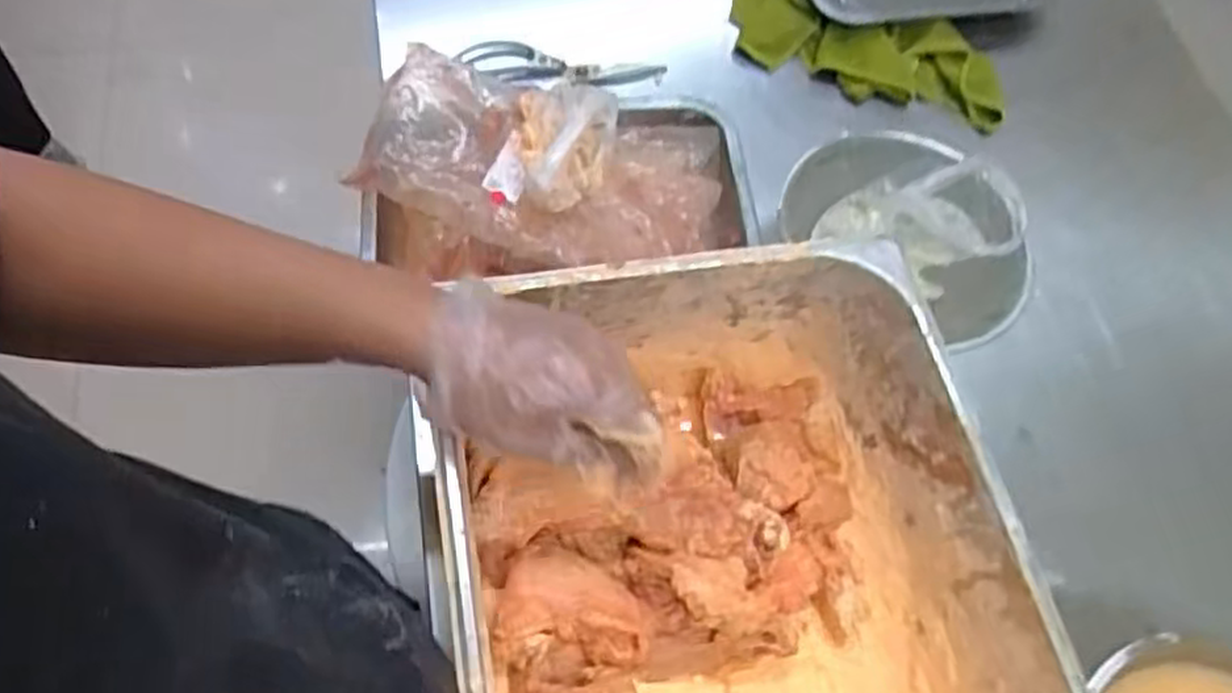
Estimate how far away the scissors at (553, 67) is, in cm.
79.6
